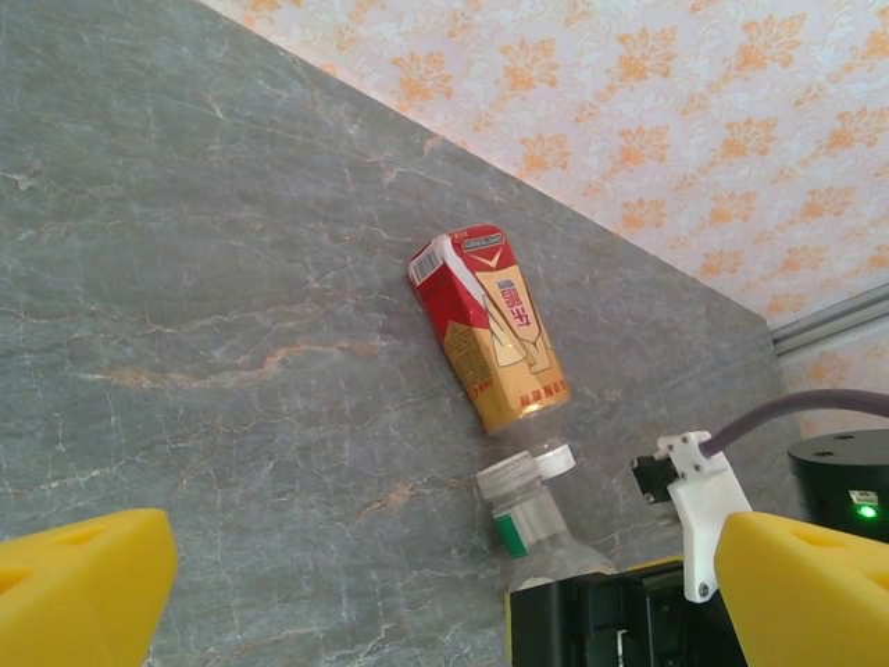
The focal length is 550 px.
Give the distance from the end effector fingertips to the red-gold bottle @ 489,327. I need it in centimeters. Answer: 27.6 cm
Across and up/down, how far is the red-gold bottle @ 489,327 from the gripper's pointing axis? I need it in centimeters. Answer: 2.9 cm right / 8.2 cm down
